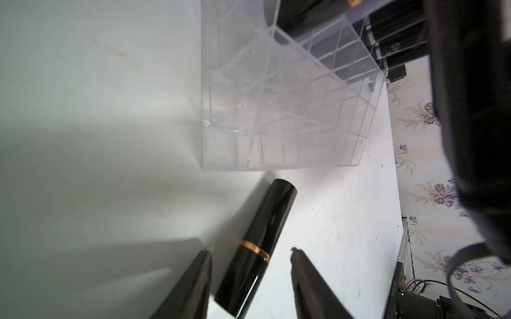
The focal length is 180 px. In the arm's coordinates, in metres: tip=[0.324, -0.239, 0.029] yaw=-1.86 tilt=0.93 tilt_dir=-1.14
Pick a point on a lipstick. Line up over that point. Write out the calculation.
Lipstick: pixel (242, 279)
Going straight down, the gripper lands at: (238, 251)
Error right in the picture: about 0.000 m
Error up in the picture: about -0.013 m
Picture right, in the arm's axes = (cos(yaw), sin(yaw)) = (cos(-1.86), sin(-1.86)) = (-0.285, -0.958)
Picture up, in the arm's axes = (-sin(yaw), cos(yaw)) = (0.958, -0.285)
Move = error right * picture right + error up * picture up = 0.000 * (-0.285, -0.958) + (-0.013) * (0.958, -0.285) = (-0.012, 0.004) m
Target = tip + move = (0.324, -0.239) + (-0.012, 0.004) = (0.312, -0.235) m
Length of the move = sqrt((-0.012)^2 + 0.004^2) = 0.013 m
Lined up to begin with (within 0.02 m)? 0.013 < 0.02, so yes
